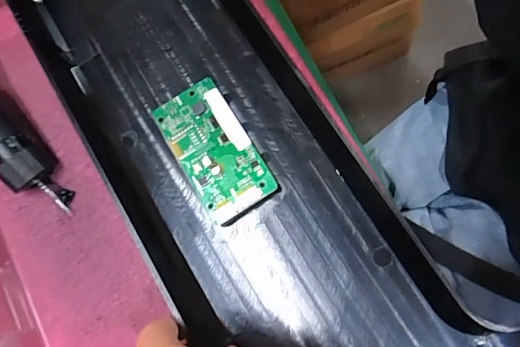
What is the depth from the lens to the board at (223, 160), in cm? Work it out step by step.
Edges: (178, 93), (250, 209)
True size parallel to the image plane: about 9.1 cm
Apparent size = sqrt((250 - 178)^2 + (209 - 93)^2) = 137 px
Focal length: about 420 px
Distance = focal length * true size / apparent size = 420 * 9.1 / 137 = 27.9 cm
